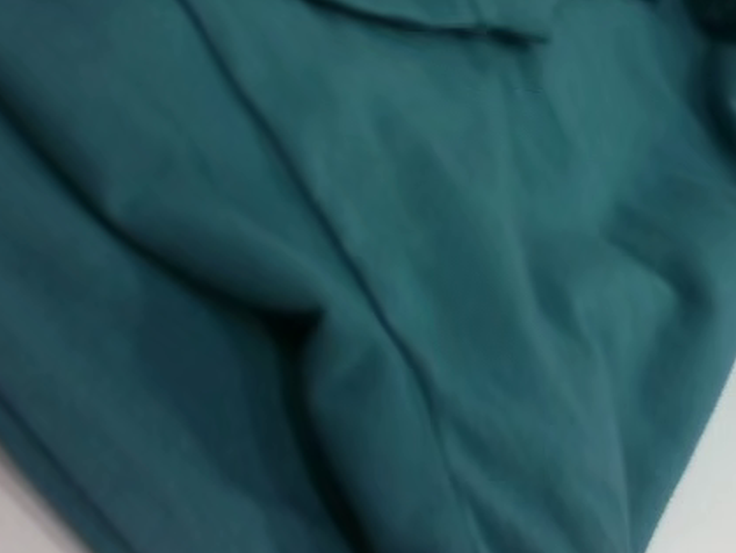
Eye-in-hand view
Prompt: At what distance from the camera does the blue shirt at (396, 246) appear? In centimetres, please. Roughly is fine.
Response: 24 cm.

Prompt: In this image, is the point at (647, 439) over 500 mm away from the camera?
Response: No.

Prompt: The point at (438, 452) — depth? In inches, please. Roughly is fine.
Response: 8 in.

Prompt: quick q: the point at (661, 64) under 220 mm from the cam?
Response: No.

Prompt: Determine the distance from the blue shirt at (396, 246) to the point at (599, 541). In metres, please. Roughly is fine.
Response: 0.08 m.

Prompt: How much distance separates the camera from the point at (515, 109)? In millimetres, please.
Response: 308 mm.

